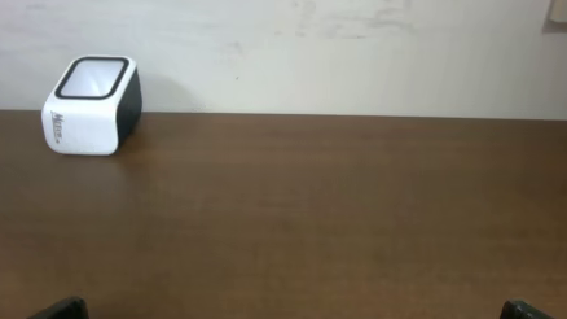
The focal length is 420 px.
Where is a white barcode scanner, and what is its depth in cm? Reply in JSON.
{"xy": [92, 109], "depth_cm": 48.5}
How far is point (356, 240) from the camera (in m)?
0.381
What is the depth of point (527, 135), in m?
0.582
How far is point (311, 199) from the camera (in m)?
0.436
